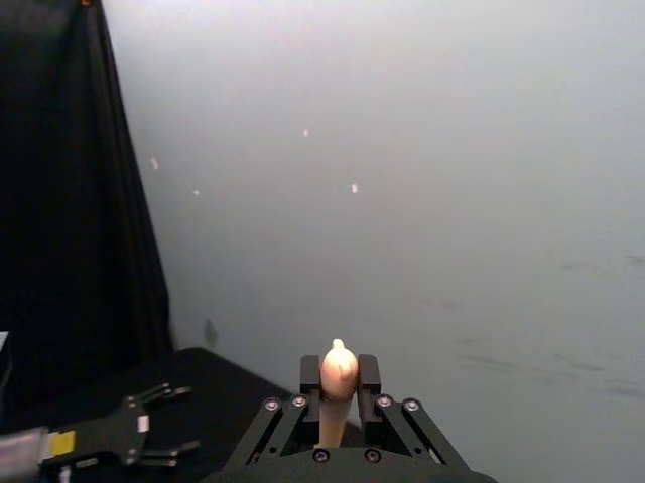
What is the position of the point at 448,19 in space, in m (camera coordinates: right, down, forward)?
(0.127, -0.220, 0.390)

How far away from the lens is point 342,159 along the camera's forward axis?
523 mm

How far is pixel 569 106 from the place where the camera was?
0.33m

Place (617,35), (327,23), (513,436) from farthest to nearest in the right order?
(327,23) > (513,436) > (617,35)

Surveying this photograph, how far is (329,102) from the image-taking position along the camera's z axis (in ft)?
1.71

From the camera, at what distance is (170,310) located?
1.05 meters

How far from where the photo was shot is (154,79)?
0.85m

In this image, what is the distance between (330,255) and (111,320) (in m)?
0.70

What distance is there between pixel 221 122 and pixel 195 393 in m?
0.51

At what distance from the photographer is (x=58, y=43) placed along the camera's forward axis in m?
0.90

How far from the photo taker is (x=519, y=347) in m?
0.40

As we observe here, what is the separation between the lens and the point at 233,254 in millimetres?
765

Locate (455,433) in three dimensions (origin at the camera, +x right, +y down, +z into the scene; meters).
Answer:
(0.164, 0.234, 0.481)

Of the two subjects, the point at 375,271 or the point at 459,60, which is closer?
the point at 459,60

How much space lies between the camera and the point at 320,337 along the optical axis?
2.055ft

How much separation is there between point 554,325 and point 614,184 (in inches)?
5.45

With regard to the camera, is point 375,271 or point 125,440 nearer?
point 125,440

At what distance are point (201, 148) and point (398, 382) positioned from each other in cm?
55.8

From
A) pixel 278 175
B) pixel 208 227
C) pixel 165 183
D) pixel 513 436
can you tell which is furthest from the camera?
pixel 165 183

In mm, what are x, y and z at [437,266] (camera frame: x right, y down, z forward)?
(134, 28, 452)

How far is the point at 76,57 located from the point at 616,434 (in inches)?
46.66

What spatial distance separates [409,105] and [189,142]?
20.30 inches
